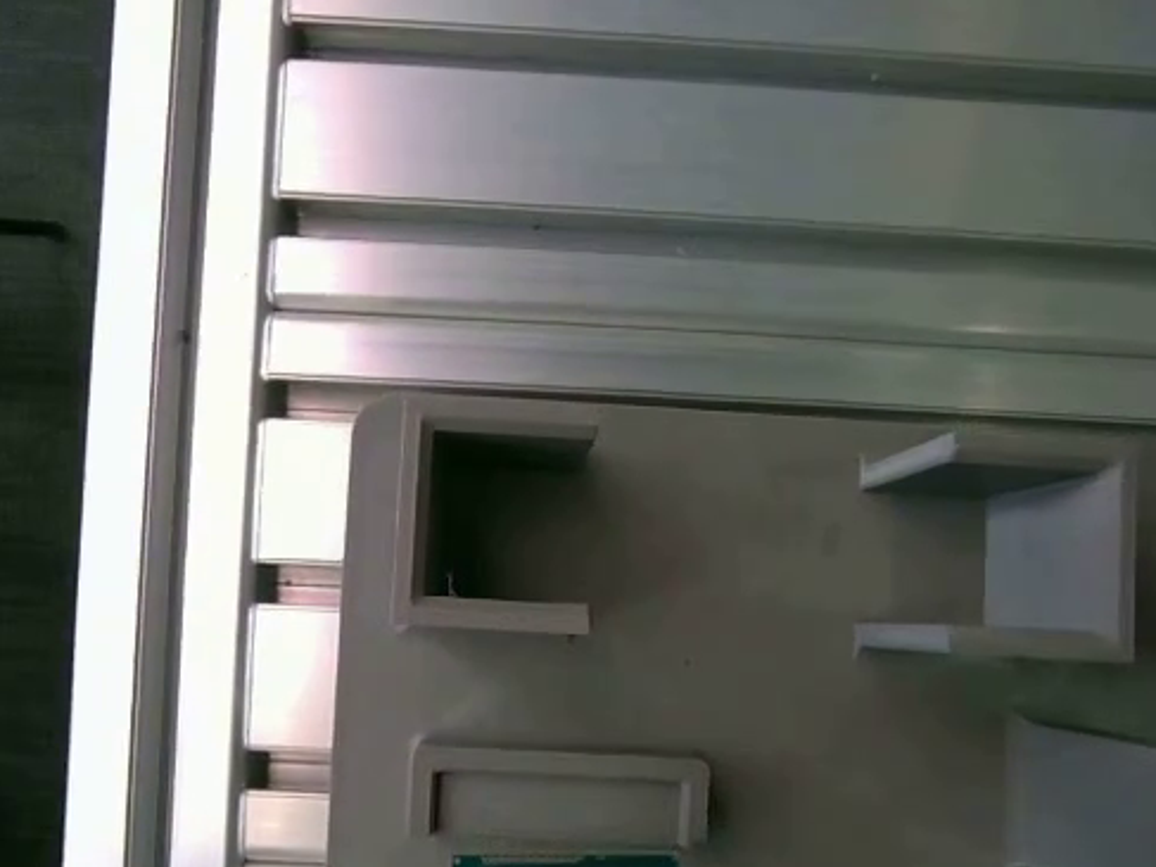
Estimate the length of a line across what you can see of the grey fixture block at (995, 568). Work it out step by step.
Actual size: about 3.9 cm
Endpoints: (993, 657), (1000, 434)
Size in pixels = sqrt((1000 - 993)^2 + (657 - 434)^2) = 223 px
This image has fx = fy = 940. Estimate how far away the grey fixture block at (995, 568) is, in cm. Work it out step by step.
Depth = focal length * actual size / size in pixels = 940 * 3.9 / 223 = 16.4 cm
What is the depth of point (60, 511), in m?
1.061
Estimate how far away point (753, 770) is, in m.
0.197
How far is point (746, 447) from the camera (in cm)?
20.0
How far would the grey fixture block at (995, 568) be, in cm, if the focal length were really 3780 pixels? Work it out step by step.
Depth = focal length * actual size / size in pixels = 3780 * 3.9 / 223 = 66.1 cm
